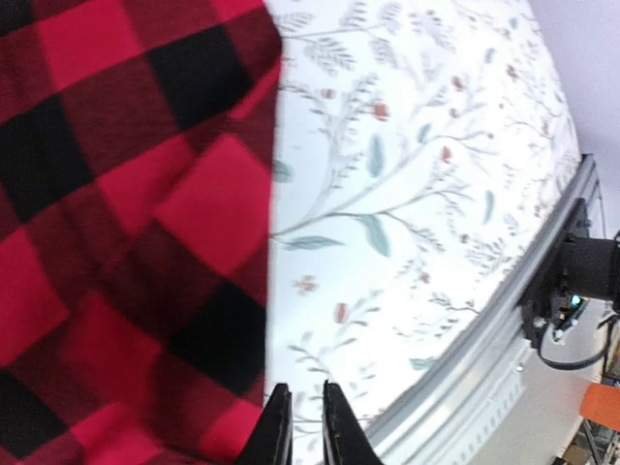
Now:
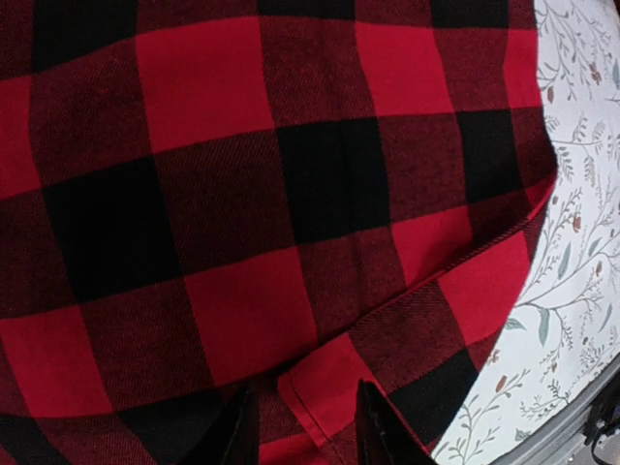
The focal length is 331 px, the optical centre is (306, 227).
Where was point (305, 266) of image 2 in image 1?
[31, 241]
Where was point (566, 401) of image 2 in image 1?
[472, 311]
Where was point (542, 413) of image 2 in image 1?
[438, 332]
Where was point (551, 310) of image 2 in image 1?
[380, 214]
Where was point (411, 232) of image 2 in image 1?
[118, 179]
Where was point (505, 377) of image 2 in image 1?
[343, 304]
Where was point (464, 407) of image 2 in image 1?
[296, 349]
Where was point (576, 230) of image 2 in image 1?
[383, 118]
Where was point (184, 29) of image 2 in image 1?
out of view
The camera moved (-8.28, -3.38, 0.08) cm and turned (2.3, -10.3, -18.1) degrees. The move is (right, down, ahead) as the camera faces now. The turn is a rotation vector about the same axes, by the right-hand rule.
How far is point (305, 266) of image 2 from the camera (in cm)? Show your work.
Match in image 1: (31, 241)
Lens distortion: too large to triangulate
Depth by eye ≈ 11.2 cm
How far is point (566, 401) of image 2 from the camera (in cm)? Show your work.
Match in image 1: (472, 311)
Lens distortion: too large to triangulate
Depth by eye ≈ 18.6 cm
